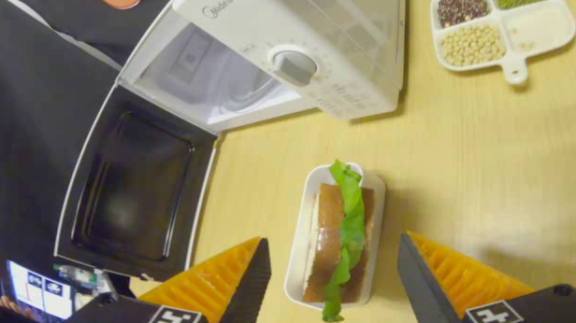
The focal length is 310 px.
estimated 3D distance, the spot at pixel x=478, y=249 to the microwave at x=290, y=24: 9.7 inches.
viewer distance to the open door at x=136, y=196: 18.9 inches.
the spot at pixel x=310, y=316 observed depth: 11.1 inches.
